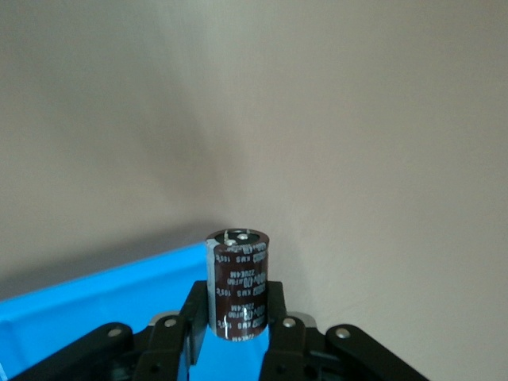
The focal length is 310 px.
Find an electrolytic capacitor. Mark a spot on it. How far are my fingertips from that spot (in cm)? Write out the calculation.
Where the fingertips would meet: at (237, 310), depth ≈ 16.4 cm
Electrolytic capacitor: at (236, 281), depth ≈ 14.0 cm
Ahead = object depth - fingertip depth = 14.0 - 16.4 = -2.4 cm
Right of the fingertips ≈ 0.1 cm
Down from the fingertips ≈ -2.3 cm
Straight-line distance = √(ahead² + right² + down²) = √((-2.4)² + 0.1² + (-2.3)²) = 3.3 cm
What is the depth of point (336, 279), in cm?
28.3
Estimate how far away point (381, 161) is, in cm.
27.0
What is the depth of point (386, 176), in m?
0.27
